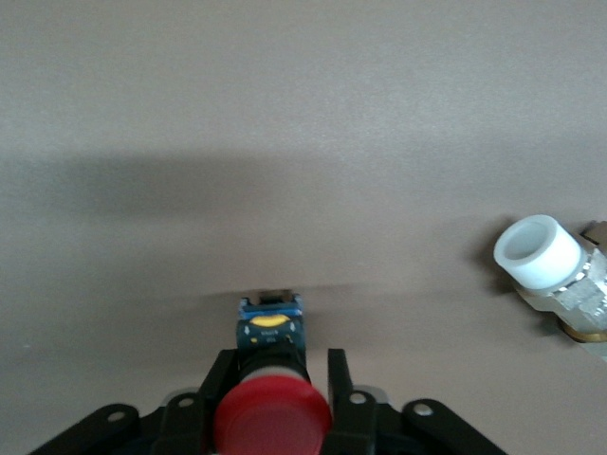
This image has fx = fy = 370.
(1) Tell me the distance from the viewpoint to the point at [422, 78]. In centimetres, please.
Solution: 18.2
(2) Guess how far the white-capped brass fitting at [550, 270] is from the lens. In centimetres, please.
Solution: 17.6
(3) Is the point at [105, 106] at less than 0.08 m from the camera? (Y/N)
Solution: N
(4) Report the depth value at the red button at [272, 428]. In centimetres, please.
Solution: 11.2
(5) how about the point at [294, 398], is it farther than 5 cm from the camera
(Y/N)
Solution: Y
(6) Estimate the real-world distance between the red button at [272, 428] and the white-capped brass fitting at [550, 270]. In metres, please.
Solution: 0.149
